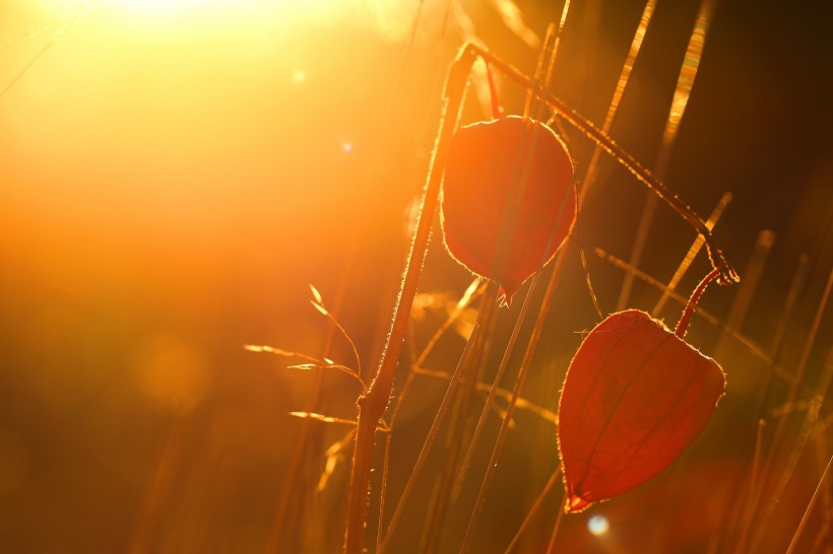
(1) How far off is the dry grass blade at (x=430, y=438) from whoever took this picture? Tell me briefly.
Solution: 325 mm, roughly.
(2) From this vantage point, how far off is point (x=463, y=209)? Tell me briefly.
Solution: I'd say 301 mm.
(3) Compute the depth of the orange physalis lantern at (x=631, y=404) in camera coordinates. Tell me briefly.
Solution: 305 mm, roughly.
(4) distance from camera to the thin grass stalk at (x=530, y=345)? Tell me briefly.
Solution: The depth is 358 mm.
